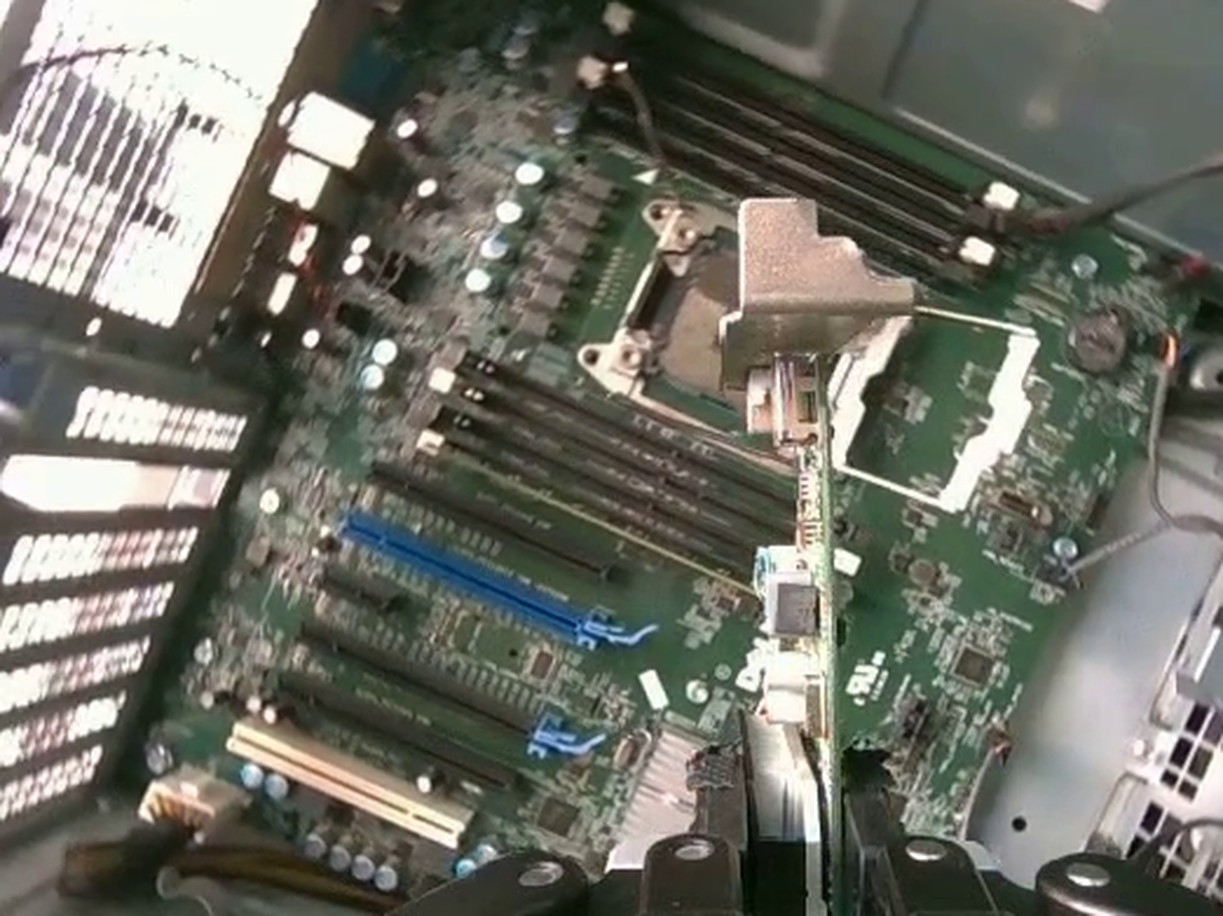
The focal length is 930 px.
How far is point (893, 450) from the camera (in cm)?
32.8
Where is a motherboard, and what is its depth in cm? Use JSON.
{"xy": [497, 603], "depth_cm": 32.3}
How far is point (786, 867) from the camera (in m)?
0.13
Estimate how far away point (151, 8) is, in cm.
22.4
